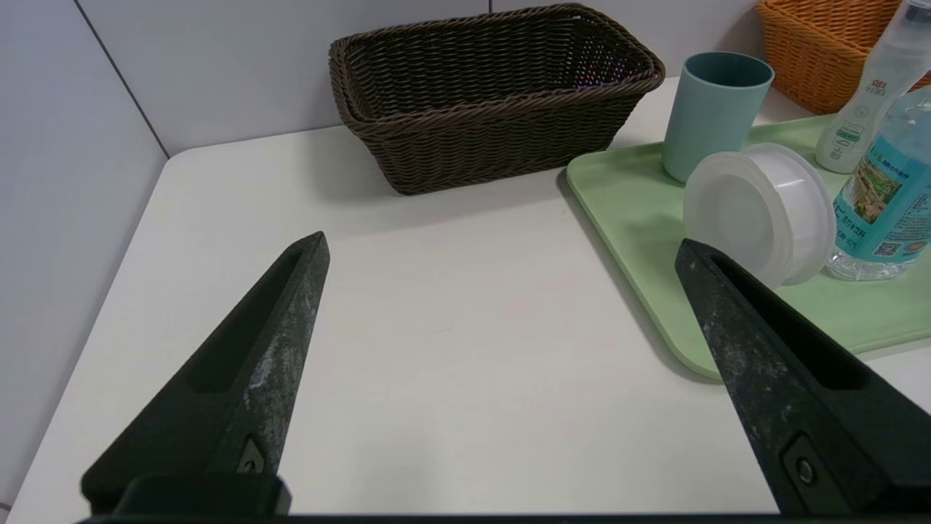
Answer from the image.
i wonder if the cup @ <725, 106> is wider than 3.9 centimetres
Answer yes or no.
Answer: yes
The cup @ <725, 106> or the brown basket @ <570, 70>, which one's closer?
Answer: the cup
